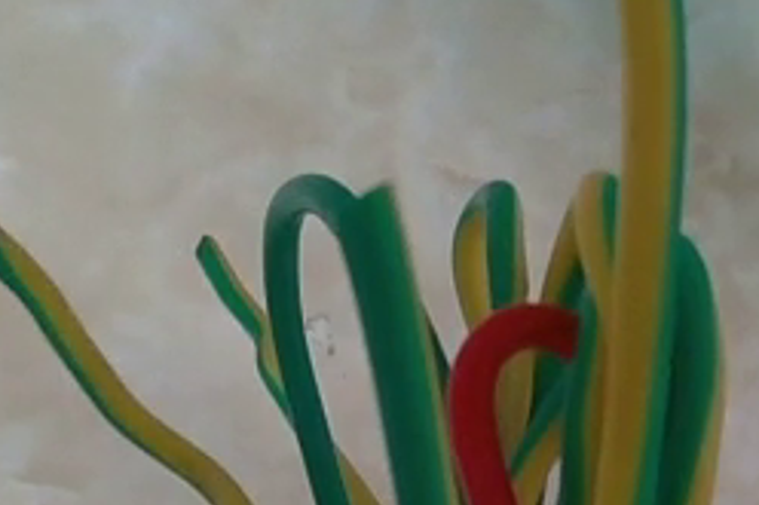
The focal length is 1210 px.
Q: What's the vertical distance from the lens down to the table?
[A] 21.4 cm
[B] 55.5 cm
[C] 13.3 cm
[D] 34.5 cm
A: A
